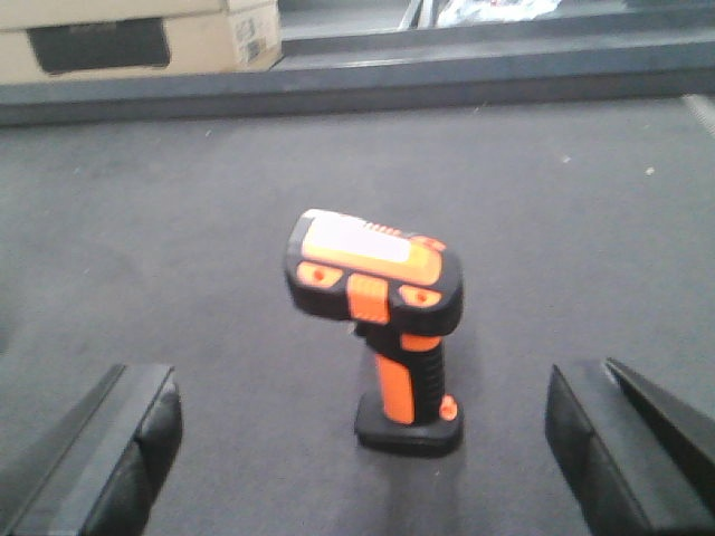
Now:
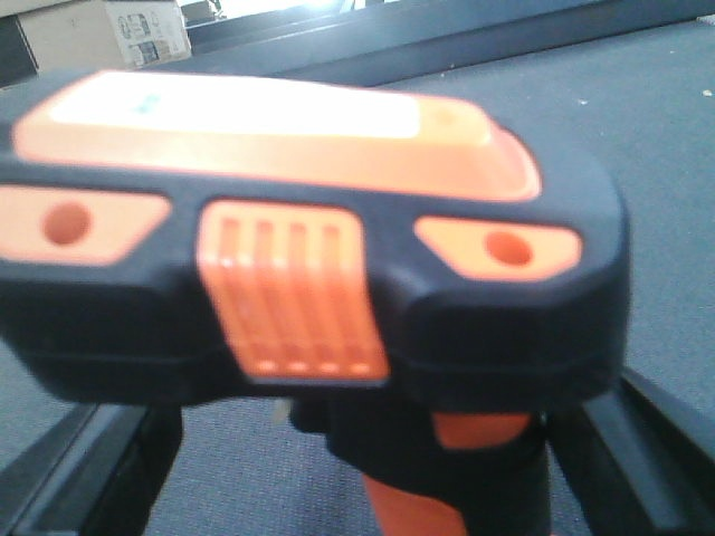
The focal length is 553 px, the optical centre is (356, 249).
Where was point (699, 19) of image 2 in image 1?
[680, 97]
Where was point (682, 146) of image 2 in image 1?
[612, 210]
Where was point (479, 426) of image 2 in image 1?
[411, 339]
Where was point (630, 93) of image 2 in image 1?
[601, 158]
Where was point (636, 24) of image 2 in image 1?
[633, 92]
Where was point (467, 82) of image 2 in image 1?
[492, 122]
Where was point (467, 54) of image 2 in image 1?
[498, 96]
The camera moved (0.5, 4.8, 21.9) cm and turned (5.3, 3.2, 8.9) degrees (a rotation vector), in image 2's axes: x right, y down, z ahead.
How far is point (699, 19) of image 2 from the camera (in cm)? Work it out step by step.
Same point in image 1: (680, 97)
Lens distortion: small
Corrected for the turn = (680, 97) rotated by (-5.3, -3.2, -8.9) degrees = (611, 111)
Disparity in y = 111 - 19 = 92 px
Pixels from centre = 111 - 249 = -138 px
Depth = (focal length · move down - pixels from centre · move ahead) / disparity = (553 · 4.8 - (-138) · 21.9) / 92 = (2654.4 - (-3022.2)) / 92 = 5676.6 / 92 = 61.7 cm
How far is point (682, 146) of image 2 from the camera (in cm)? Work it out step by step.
Same point in image 1: (612, 210)
Lens distortion: small
Corrected for the turn = (612, 210) rotated by (-5.3, -3.2, -8.9) degrees = (569, 226)
Disparity in x = 569 - 682 = -113 px
Pixels from centre = 569 - 356 = 213 px
Depth = (focal length · move right - pixels from centre · move ahead) / disparity = (553 · 0.5 - 213 · 21.9) / (-113) = (276.5 - 4664.7) / (-113) = -4388.2 / (-113) = 38.8 cm
